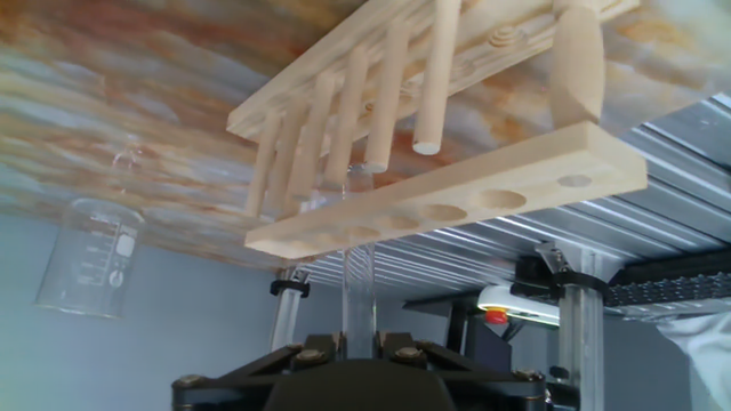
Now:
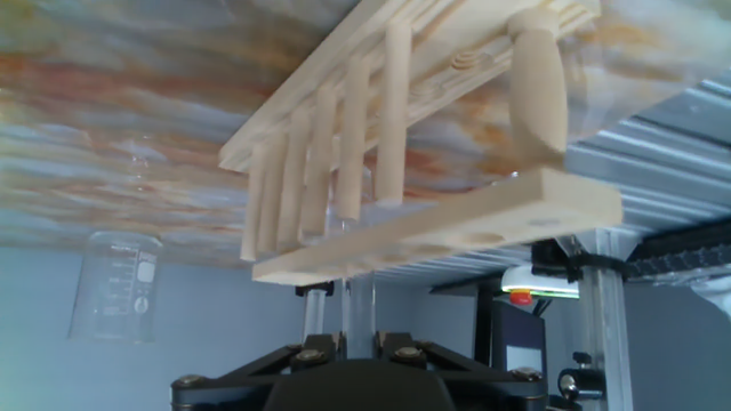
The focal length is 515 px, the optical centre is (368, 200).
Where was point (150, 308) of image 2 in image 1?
[124, 284]
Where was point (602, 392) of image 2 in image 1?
[576, 408]
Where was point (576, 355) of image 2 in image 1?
[553, 370]
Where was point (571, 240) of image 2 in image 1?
[557, 257]
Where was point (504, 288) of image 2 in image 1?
[480, 306]
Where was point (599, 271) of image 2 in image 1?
[581, 290]
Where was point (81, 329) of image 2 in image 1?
[51, 295]
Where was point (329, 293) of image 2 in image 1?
[304, 295]
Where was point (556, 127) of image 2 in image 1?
[595, 95]
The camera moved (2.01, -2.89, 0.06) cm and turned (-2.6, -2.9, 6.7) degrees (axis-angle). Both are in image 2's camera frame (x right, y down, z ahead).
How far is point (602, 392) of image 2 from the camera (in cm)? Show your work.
Same point in image 1: (576, 408)
Lens distortion: small
With the camera's turn undone = (576, 408) rotated by (2.6, 2.9, -6.7) degrees = (625, 359)
Shift in y = 359 - 392 = -33 px
Pixels from centre = 359 - 200 = 159 px
Depth = (focal length · move down - pixels from centre · move ahead) / shift = (515 · (-2.89) - 159 · 0.06) / (-33) = (-1488.35 - 9.54) / (-33) = -1497.89 / (-33) = 45.4 cm
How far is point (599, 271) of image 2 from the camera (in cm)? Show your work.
Same point in image 1: (581, 290)
Lens distortion: small
With the camera's turn undone = (581, 290) rotated by (2.6, 2.9, -6.7) degrees = (619, 241)
Shift in y = 241 - 271 = -30 px
Pixels from centre = 241 - 200 = 41 px
Depth = (focal length · move down - pixels from centre · move ahead) / shift = (515 · (-2.89) - 41 · 0.06) / (-30) = (-1488.35 - 2.46) / (-30) = -1490.81 / (-30) = 49.7 cm
